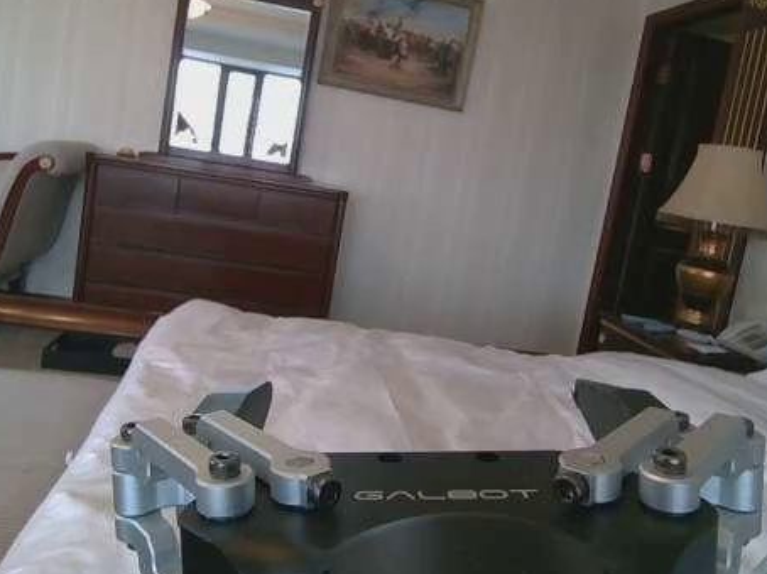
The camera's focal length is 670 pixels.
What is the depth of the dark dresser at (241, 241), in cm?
299.8
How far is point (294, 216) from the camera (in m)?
3.108
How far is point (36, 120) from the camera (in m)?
3.283
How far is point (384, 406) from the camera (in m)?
1.154
